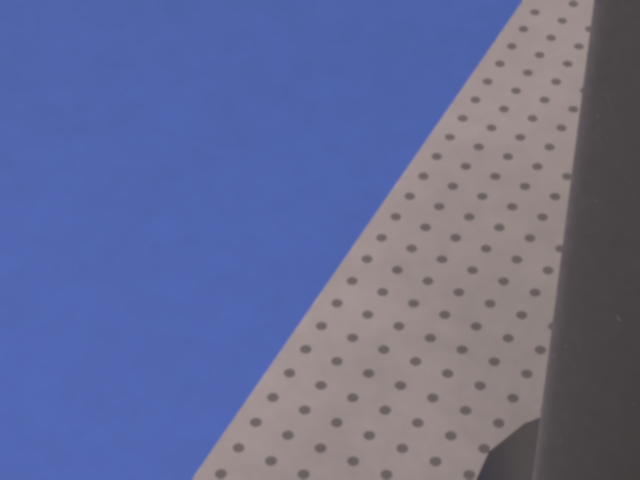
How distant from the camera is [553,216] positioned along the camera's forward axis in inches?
44.40

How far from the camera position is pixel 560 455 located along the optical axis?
27.82 inches

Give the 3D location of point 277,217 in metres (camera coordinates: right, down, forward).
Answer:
(-0.053, -0.028, 2.429)

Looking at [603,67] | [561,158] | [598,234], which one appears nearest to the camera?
[603,67]

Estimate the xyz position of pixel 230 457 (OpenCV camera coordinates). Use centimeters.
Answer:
(-4.6, 11.1, 100.7)

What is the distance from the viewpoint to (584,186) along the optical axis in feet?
2.029

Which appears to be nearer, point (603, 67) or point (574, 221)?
point (603, 67)

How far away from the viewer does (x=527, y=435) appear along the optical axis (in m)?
0.794

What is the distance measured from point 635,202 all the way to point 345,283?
50.0 centimetres

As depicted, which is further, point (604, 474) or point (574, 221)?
point (604, 474)

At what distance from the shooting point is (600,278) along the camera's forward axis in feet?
2.073

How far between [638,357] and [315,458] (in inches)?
15.18

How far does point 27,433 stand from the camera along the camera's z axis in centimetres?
219.2

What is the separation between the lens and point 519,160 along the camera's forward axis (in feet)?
3.808

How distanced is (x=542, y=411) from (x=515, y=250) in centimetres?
39.3

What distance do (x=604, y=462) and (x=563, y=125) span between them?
518 millimetres

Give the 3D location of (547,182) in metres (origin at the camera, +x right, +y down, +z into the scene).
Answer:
(0.133, -0.034, 1.147)

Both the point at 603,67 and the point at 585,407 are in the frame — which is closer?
the point at 603,67

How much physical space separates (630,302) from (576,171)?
45mm

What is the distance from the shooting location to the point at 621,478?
68.8cm

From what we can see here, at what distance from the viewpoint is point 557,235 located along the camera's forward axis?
3.665 feet

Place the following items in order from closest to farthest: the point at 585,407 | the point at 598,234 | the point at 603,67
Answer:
the point at 603,67, the point at 598,234, the point at 585,407

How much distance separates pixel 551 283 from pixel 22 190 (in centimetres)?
146.4
